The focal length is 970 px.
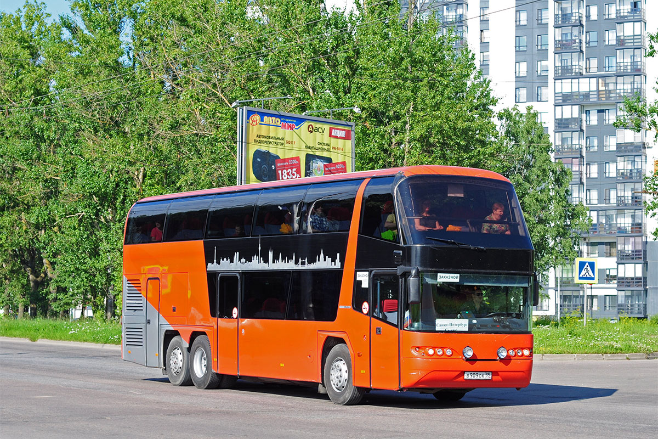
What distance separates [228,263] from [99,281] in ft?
127

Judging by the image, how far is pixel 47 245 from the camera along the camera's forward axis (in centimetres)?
6247

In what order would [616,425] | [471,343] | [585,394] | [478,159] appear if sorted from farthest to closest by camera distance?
[478,159], [585,394], [471,343], [616,425]

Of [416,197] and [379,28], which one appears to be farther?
[379,28]

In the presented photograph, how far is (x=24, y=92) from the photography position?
200ft

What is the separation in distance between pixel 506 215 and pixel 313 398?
472cm

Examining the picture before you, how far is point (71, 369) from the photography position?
24.5 m

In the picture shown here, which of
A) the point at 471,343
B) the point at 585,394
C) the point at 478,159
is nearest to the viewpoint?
the point at 471,343

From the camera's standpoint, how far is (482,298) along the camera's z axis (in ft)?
50.6

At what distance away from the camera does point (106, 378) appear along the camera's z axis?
21406mm

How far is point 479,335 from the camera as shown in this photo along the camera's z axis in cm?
1532

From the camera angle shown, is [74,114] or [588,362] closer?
[588,362]

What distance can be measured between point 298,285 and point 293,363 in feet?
4.53

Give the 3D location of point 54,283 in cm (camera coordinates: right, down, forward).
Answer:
(-1757, 412, 6219)

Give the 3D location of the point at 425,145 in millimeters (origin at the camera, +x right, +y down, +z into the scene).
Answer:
(4454, -3394, 44781)

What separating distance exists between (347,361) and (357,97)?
30.0 m

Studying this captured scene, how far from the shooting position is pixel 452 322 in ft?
49.7

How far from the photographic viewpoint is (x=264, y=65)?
48.5 metres

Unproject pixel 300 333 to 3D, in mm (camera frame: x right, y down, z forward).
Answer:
(-508, 2008, 17172)

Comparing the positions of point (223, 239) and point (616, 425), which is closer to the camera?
point (616, 425)

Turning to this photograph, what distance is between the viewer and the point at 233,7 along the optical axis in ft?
162

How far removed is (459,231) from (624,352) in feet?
53.7

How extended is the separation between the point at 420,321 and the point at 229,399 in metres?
3.97
